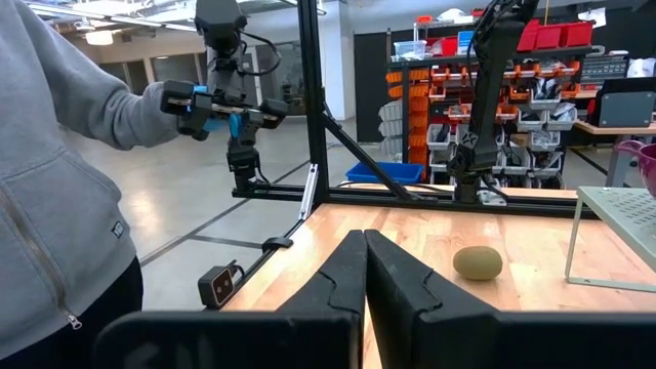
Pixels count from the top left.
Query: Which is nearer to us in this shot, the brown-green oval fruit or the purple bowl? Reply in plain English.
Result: The nearer one is the purple bowl.
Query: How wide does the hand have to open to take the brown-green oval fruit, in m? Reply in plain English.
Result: Just about 0.072 meters.
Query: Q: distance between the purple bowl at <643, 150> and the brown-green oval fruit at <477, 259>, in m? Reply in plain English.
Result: About 0.243 meters apart.
